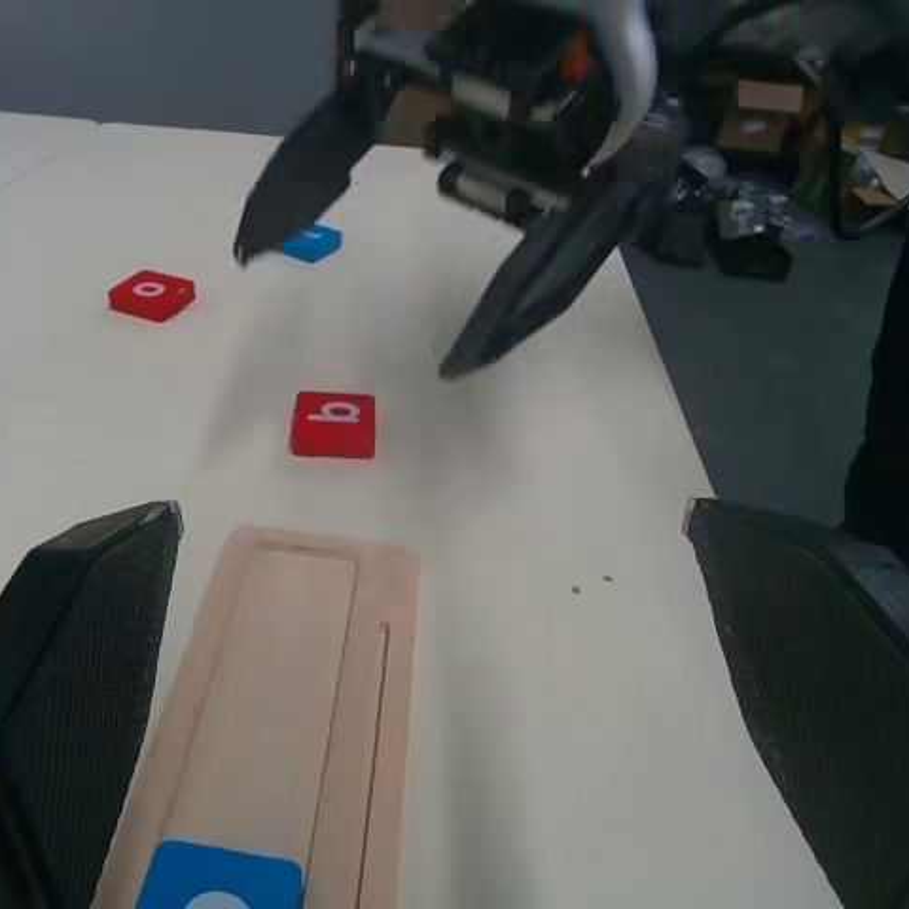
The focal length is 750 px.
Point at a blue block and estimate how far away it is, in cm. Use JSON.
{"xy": [192, 875], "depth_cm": 14.6}
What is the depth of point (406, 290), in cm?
38.8
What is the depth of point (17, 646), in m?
0.065
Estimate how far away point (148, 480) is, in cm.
25.7
